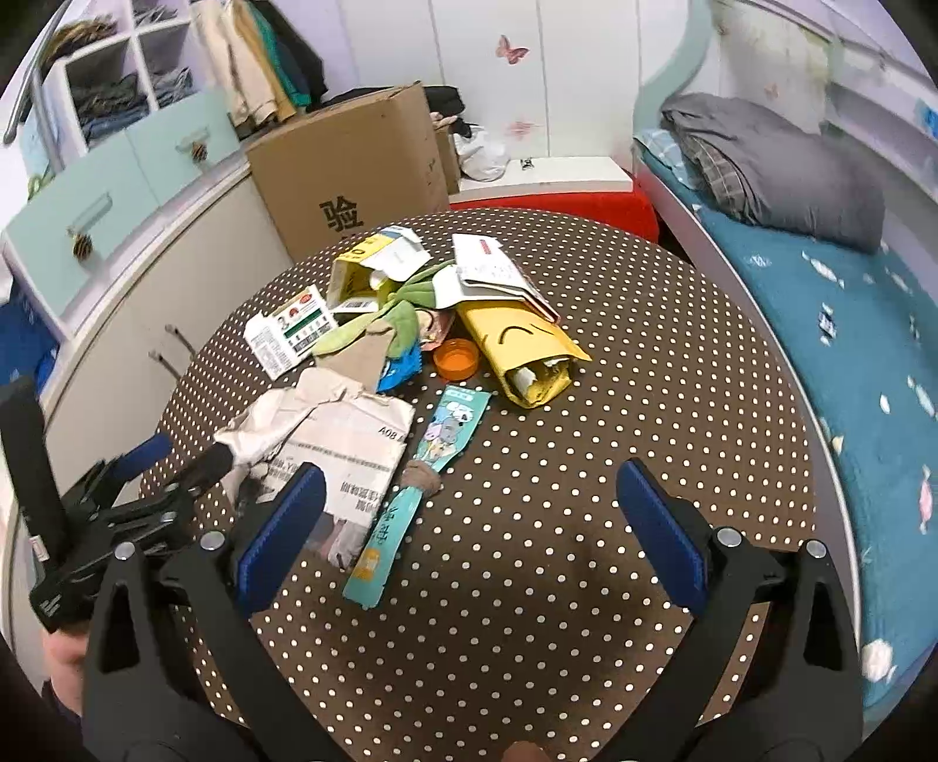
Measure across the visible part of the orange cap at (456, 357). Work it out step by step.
Actual size ≈ 3.2 cm
Opposite edges: (447, 338), (467, 379)
Size in pixels = sqrt((467 - 447)^2 + (379 - 338)^2) = 46 px
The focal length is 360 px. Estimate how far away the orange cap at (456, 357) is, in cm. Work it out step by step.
Distance = focal length * actual size / size in pixels = 360 * 3.2 / 46 = 25.0 cm
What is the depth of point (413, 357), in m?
0.222
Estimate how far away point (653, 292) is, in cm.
27.2
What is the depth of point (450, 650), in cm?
13.5
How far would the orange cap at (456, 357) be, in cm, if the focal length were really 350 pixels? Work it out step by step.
Distance = focal length * actual size / size in pixels = 350 * 3.2 / 46 = 24.3 cm
